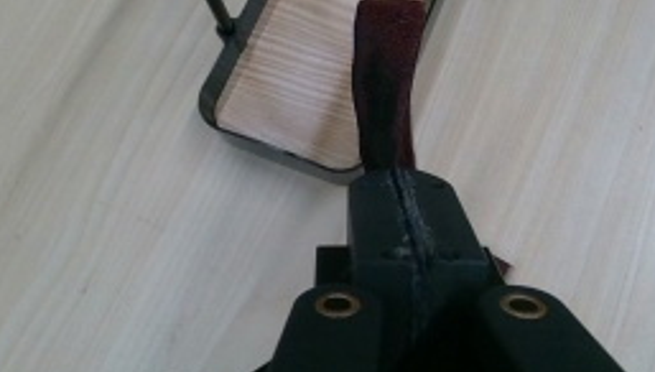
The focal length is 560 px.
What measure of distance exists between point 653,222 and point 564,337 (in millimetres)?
254

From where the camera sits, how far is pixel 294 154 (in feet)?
0.919

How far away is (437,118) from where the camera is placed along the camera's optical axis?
30.6 centimetres

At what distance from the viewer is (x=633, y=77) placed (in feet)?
0.977

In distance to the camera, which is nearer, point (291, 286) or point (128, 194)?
point (291, 286)

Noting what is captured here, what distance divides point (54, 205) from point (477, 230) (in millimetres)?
237

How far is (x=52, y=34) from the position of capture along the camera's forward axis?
0.349 m

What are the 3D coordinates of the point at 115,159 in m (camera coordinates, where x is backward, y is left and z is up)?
(-0.322, 0.121, 0.015)

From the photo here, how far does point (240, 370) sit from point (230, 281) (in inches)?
1.80

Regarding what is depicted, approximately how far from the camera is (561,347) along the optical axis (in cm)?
6.4

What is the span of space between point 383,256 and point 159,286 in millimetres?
243

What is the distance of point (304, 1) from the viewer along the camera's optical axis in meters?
0.323

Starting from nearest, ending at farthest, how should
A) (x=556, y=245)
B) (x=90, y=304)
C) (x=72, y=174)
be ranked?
(x=556, y=245), (x=90, y=304), (x=72, y=174)

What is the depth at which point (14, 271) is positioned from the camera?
1.027ft

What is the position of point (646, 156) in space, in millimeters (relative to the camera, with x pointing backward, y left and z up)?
(-286, -169, 16)

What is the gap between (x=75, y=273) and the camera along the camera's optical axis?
1.012 ft

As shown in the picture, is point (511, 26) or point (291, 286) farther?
point (511, 26)

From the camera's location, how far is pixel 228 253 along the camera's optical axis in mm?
301

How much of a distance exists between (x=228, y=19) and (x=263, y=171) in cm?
8.4

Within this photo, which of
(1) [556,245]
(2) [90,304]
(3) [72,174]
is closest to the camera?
(1) [556,245]

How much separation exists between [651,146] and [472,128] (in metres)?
0.094

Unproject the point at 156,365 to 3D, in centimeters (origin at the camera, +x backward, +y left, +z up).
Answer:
(-29.1, 8.8, -9.3)

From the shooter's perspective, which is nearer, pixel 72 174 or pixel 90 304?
pixel 90 304
